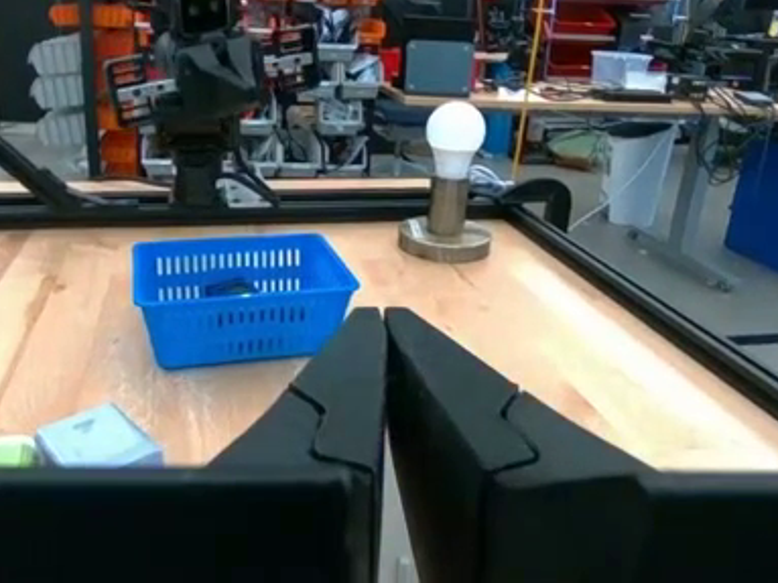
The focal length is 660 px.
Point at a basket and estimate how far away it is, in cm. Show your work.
Position in the image: (242, 297)
Edges: (141, 307), (354, 291)
Size in pixels = √((354 − 141)² + (307 − 291)²) = 214 px
Real size ≈ 14.3 cm
Depth = focal length × real size ÷ size in pixels = 660 × 14.3 ÷ 214 = 44.1 cm
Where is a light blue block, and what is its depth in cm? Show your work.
Position in the image: (94, 439)
Edges: (37, 435), (147, 435)
Size in pixels = 147 − 37 = 110 px
Real size ≈ 5.6 cm
Depth = focal length × real size ÷ size in pixels = 660 × 5.6 ÷ 110 = 33.6 cm
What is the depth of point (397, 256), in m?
0.663
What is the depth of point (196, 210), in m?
0.722
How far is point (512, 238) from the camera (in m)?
0.728
